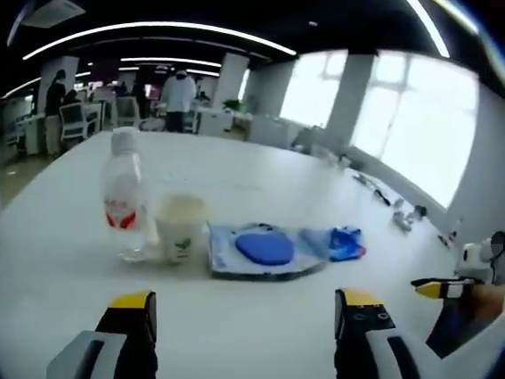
What's the distance from my viewpoint to the white cup seen at [181, 218] (meters)?

approx. 0.2 m

I'd like the distance from the camera to the white column seen at [234, 64]. [meters]

approx. 4.5 m

Along its longest axis, how long is the white cup seen at [181, 218] (meters)?

approx. 0.1 m

how far between the white cup seen at [181, 218] and the white column seen at [234, 64]
[meters]

approx. 6.2 m

